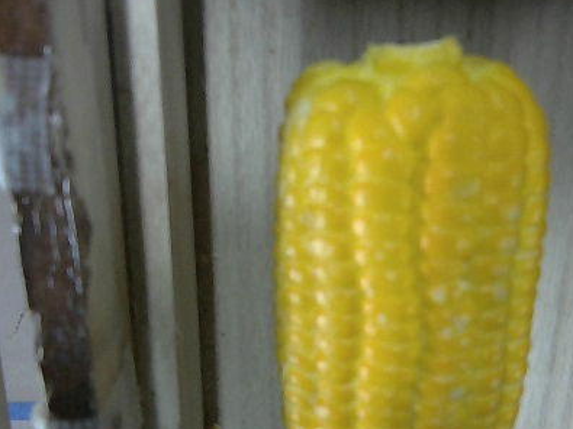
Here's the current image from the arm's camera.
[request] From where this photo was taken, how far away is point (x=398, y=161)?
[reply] About 9.7 centimetres from the camera.
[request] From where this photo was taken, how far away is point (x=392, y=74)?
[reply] About 10.3 centimetres from the camera.
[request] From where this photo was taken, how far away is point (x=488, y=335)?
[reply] About 10.6 centimetres from the camera.
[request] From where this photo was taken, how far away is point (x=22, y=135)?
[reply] About 10.5 centimetres from the camera.
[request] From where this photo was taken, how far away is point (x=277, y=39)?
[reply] About 16.5 centimetres from the camera.
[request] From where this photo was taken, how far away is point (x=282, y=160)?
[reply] About 10.8 centimetres from the camera.
